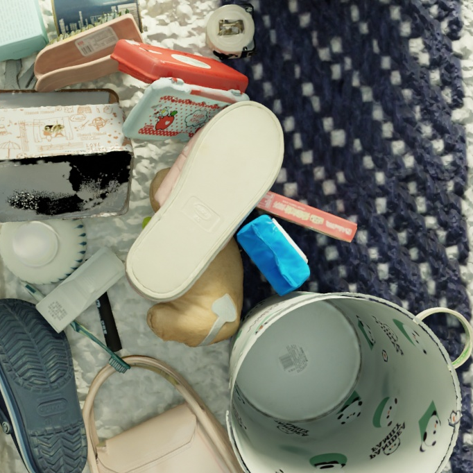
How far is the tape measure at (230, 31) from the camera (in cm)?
83.6
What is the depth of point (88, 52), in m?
0.755
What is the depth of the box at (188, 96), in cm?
77.3
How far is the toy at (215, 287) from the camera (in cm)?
80.5
